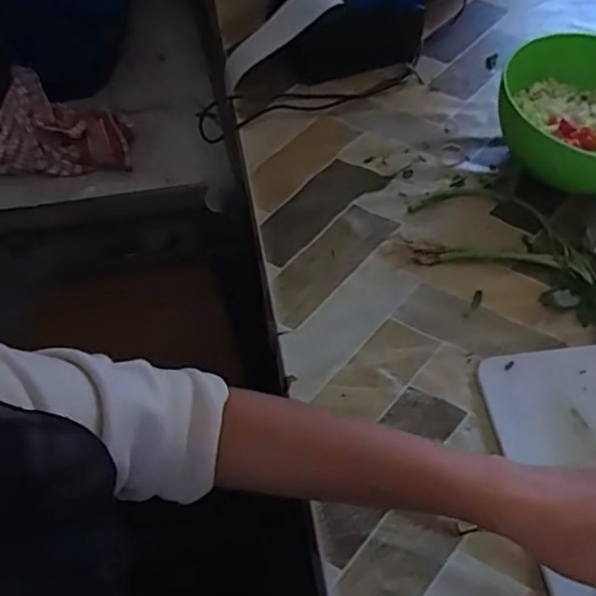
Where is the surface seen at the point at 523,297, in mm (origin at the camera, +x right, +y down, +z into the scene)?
(208, 0, 563)

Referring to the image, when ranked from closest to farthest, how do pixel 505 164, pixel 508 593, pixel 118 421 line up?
pixel 118 421 < pixel 508 593 < pixel 505 164

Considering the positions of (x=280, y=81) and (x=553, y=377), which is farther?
(x=280, y=81)

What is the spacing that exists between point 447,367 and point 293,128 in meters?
0.328

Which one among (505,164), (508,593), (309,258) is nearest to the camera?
(508,593)

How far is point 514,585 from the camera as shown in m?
0.421

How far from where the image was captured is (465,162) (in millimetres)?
664

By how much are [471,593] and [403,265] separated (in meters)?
0.291

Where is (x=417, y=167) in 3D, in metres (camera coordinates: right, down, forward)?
(0.127, -0.138, 0.660)

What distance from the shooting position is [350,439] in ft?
1.192

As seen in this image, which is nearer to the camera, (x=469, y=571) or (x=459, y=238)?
(x=469, y=571)

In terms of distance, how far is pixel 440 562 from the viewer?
0.431 meters

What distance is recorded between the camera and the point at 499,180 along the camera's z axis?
25.16 inches

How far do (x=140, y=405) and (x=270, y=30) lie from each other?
0.526 metres

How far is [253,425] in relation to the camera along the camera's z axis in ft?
1.232

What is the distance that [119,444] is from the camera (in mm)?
327

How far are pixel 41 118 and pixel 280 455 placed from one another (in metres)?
0.715

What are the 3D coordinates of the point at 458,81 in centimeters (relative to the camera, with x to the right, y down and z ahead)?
(19.2, -25.7, 74.5)

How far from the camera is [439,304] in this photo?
0.560 metres

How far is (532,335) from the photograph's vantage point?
544 millimetres

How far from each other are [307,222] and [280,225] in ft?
0.088

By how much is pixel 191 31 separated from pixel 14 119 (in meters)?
0.330

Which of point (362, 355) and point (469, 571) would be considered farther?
point (362, 355)
